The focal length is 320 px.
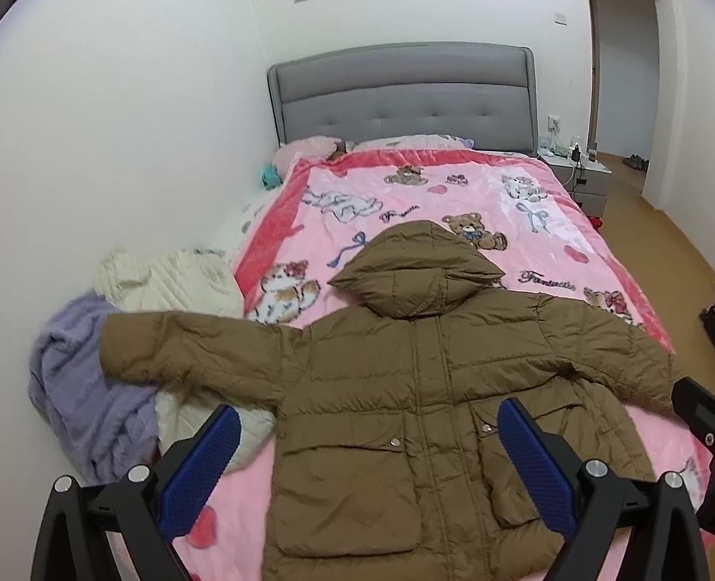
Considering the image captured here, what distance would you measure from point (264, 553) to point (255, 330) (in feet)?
1.357

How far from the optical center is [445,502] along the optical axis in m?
0.360

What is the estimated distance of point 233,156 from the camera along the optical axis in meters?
1.335

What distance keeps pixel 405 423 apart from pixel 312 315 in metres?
0.362

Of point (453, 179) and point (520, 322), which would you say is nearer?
point (520, 322)

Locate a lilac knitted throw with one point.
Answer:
(82, 380)

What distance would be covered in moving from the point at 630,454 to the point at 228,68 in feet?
6.238

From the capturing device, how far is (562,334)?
510 millimetres

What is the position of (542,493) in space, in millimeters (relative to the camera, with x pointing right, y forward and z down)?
(54, 67, 58)

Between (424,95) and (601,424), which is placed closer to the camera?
(601,424)

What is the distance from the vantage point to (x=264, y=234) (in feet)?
3.522

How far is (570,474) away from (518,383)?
18.80 inches

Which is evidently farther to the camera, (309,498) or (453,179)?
(453,179)

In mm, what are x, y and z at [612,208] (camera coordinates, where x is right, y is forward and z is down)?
(1956, 1831, -700)

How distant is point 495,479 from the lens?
0.353 metres

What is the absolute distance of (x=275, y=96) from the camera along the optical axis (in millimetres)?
1648

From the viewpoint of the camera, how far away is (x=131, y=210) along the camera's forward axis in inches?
30.34

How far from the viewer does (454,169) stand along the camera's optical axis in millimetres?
1290

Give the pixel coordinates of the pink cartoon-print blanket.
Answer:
(427, 200)

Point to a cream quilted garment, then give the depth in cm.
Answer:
(169, 287), 68.5 cm
